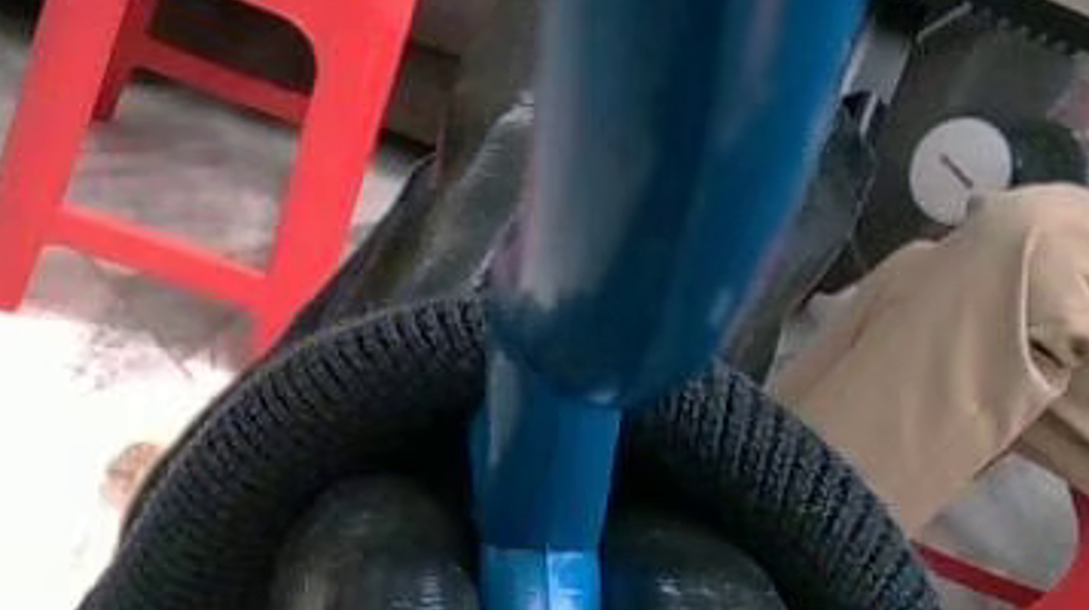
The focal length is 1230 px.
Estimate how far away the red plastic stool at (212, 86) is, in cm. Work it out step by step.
Real size ≈ 29.5 cm
Edges: (38, 36), (375, 134)
Size in the image = √((375 − 38)² + (134 − 36)²) = 351 px
Distance from the camera = focal length × real size / size in the image = 1230 × 29.5 / 351 = 103.4 cm
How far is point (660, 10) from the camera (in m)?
0.054
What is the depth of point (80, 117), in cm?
106.9
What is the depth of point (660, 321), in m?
0.060
